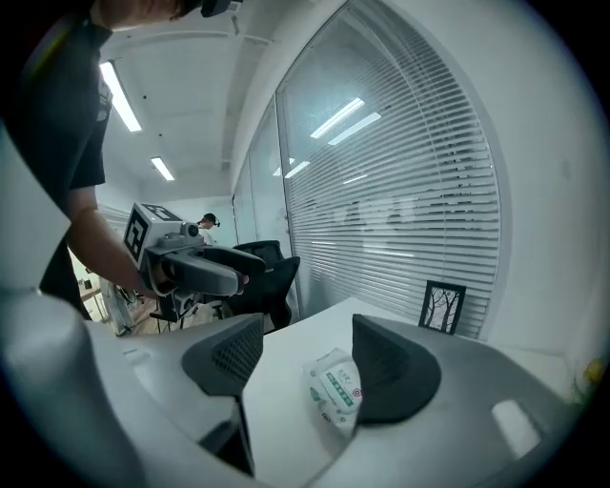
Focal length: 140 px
closest between the spot at 368,144 and the spot at 418,147:
The spot at 418,147.
the spot at 249,189 distance from viewpoint:
2.207m.
the spot at 358,356 camera depth:
0.080m.
measured depth of the spot at 230,196:
4.643m.
depth at the spot at 201,127:
2.242m.
depth at the spot at 306,243:
0.992m.
the spot at 368,144 to the spot at 201,127 straight line:
3.748m.
